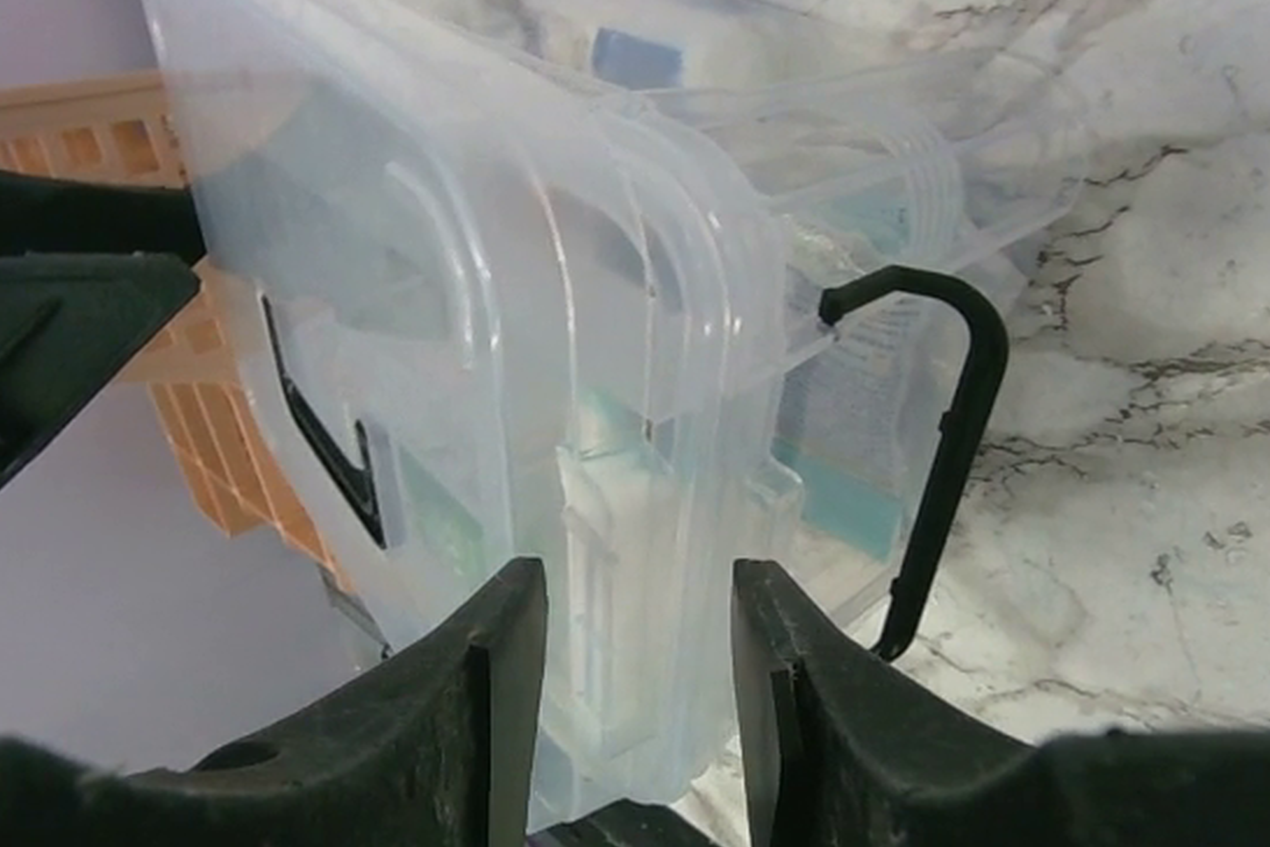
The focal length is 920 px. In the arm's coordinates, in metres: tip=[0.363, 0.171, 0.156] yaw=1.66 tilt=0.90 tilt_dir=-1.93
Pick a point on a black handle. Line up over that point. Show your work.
Black handle: at (964, 422)
Spot straight below the gripper: (712, 533)
Error right in the picture ≈ 0.012 m
Error up in the picture ≈ 0.007 m
Picture right, in the arm's axes = (cos(yaw), sin(yaw)) = (cos(1.66), sin(1.66)) = (-0.089, 0.996)
Picture up, in the arm's axes = (-sin(yaw), cos(yaw)) = (-0.996, -0.089)
Move = error right × picture right + error up × picture up = 0.012 × (-0.089, 0.996) + 0.007 × (-0.996, -0.089) = (-0.008, 0.011) m
New position = tip + move = (0.363, 0.171) + (-0.008, 0.011) = (0.355, 0.182) m
Length of the move = √((-0.008)² + 0.011²) = 0.014 m
Already lined up (within 0.02 m)? 0.014 < 0.02, so yes
